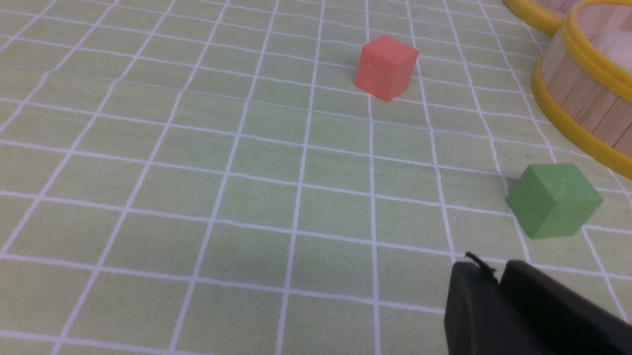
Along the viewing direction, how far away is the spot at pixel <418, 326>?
Looks like 229 mm.
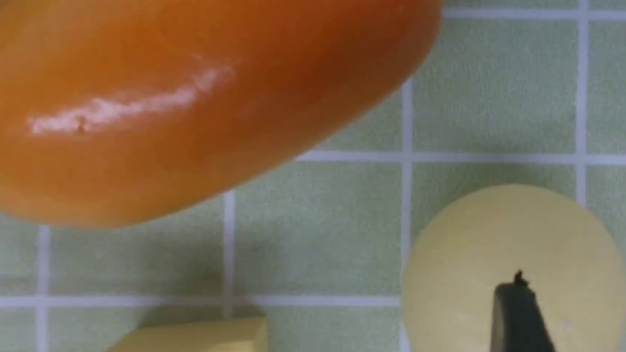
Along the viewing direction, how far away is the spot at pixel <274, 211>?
Looks like 183 mm.
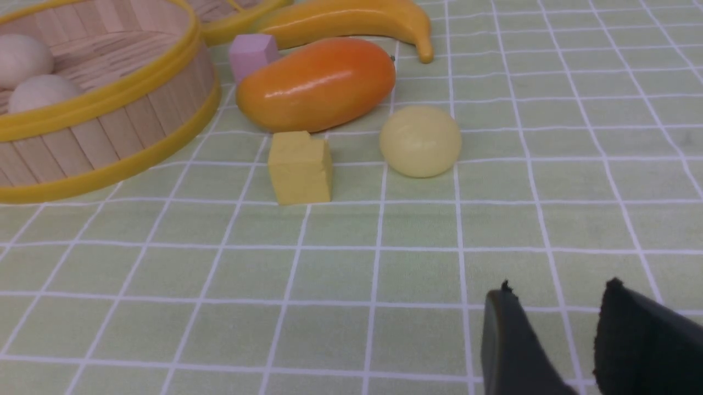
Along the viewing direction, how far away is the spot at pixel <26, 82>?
Looks like 349 mm.
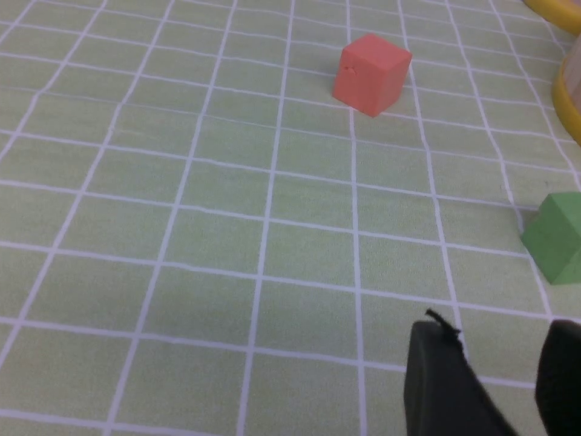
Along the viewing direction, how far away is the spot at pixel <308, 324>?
Looks like 244 mm.
